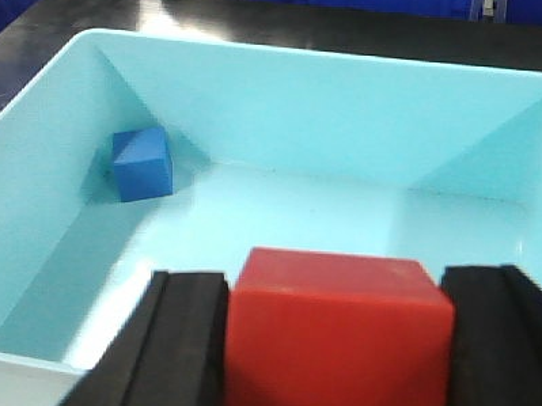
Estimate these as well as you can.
The small blue cube at (139, 159) is where the red cube at (338, 340) has to end up. Which way does it move, left or right?
left
The red cube at (338, 340): which way does the light blue bin at (442, 166) have to move to get there, right or left?
left
In terms of width, is the small blue cube at (139, 159) smaller than 2 cm?
no
To get to the red cube at (338, 340), which way along the depth axis does the light blue bin at (442, 166) move, closer to the camera or farther from it?
closer
To be at the red cube at (338, 340), must the small blue cube at (139, 159) go farther from the camera or closer to it?
closer
Which direction on screen, down or up, brings the red cube at (338, 340) to the small blue cube at (139, 159)?
up
